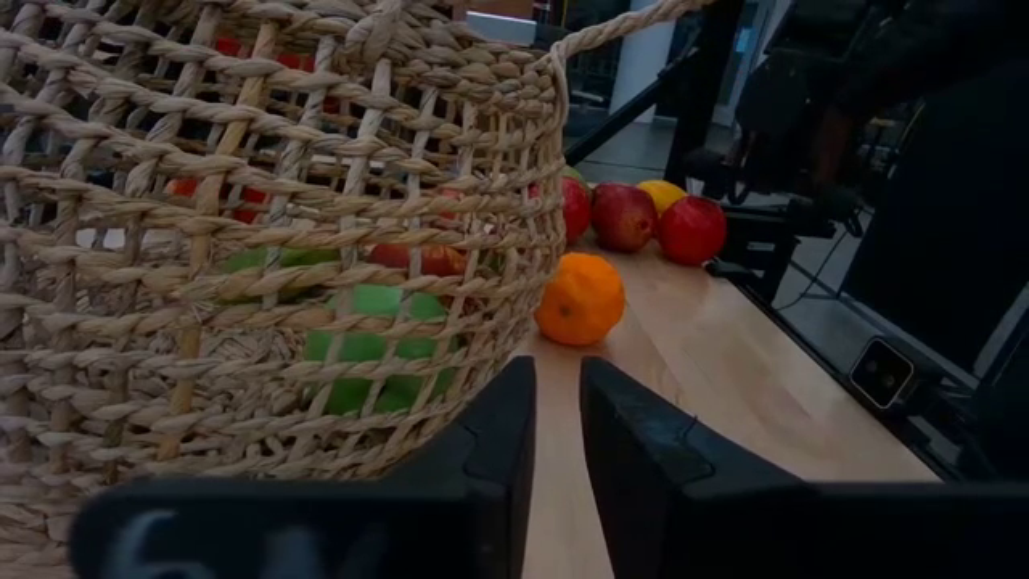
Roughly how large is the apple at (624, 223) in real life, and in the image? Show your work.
Physical span ≈ 8.3 cm
Endpoints: (624, 185), (624, 251)
Span in pixels = 251 − 185 = 66 px
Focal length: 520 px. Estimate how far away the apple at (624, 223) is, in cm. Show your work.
Depth = focal length × physical span ÷ span in pixels = 520 × 8.3 ÷ 66 = 65.4 cm
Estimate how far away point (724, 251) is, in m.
0.75
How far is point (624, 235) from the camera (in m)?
0.63
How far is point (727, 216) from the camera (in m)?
0.73
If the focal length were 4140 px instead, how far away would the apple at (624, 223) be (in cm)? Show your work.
Depth = focal length × physical span ÷ span in pixels = 4140 × 8.3 ÷ 66 = 520.6 cm
